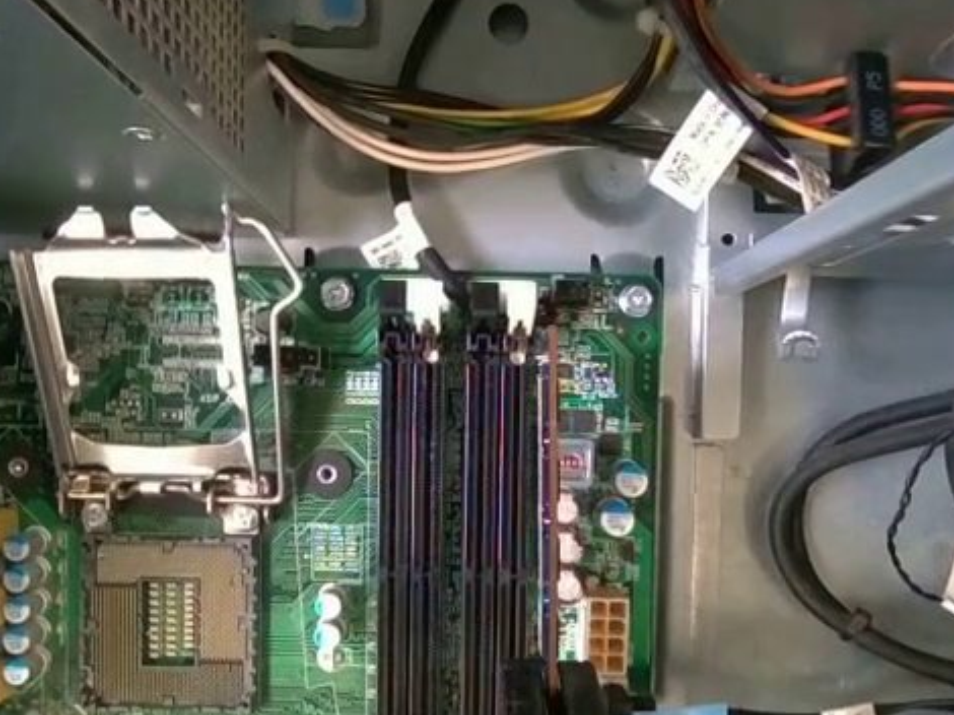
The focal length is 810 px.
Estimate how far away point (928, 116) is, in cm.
17.8
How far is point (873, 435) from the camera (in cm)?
20.1
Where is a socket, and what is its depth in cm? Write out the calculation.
Location: (171, 642)
Opposite edges: (88, 622), (256, 622)
Span in the image = 256 - 88 = 168 px
Actual span ≈ 4.1 cm
Distance from the camera = focal length * actual span / span in the image = 810 * 4.1 / 168 = 19.8 cm
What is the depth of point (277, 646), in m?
0.196
